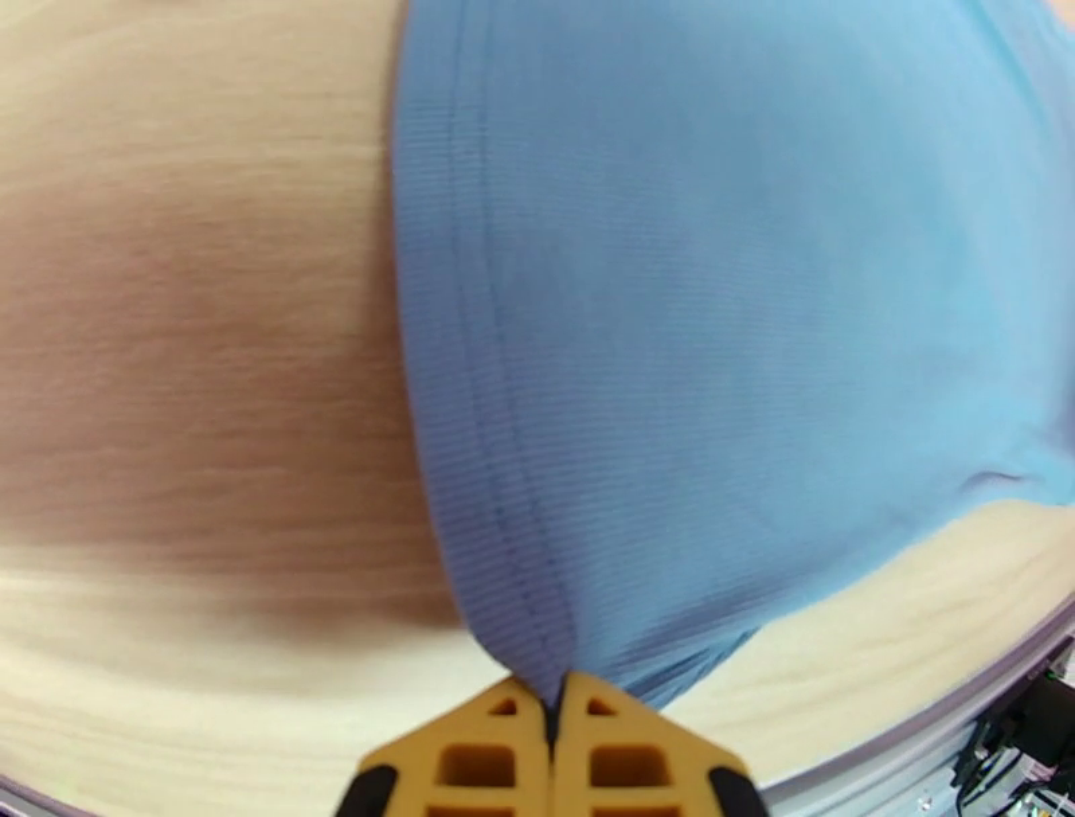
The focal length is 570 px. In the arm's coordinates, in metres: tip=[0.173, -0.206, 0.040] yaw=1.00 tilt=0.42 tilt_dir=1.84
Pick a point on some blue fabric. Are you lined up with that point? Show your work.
Blue fabric: pixel (737, 257)
Spot straight below the gripper: (524, 635)
Offset right in the image ≈ 0.052 m
Offset up in the image ≈ 0.080 m
Image right, in the arm's axes = (cos(yaw), sin(yaw)) = (cos(1.00), sin(1.00)) = (0.540, 0.841)
Image up, in the arm's axes = (-sin(yaw), cos(yaw)) = (-0.841, 0.540)
Move = offset right × image right + offset up × image up = 0.052 × (0.540, 0.841) + 0.080 × (-0.841, 0.540) = (-0.039, 0.087) m
Goal = tip + move = (0.173, -0.206) + (-0.039, 0.087) = (0.134, -0.119) m
Length of the move = √((-0.039)² + 0.087²) = 0.095 m
Lined up (within 0.02 m)? 0.095 ≥ 0.02, so no
